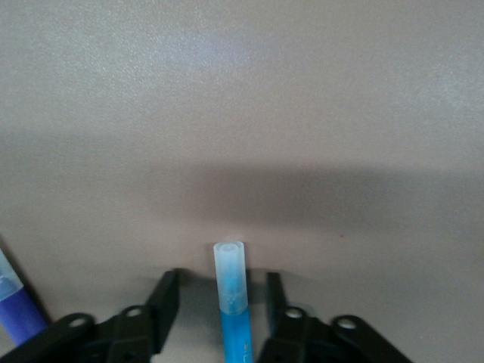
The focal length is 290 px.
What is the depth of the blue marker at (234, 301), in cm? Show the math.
Actual span ~ 1.5 cm
Opposite edges: (219, 303), (247, 301)
Span in the image = sqrt((247 - 219)**2 + (303 - 301)**2) = 28 px
Distance from the camera = focal length * actual span / span in the image = 290 * 1.5 / 28 = 15.5 cm
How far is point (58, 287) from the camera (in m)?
0.16
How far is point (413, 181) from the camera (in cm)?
14.9
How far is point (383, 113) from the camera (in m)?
0.14
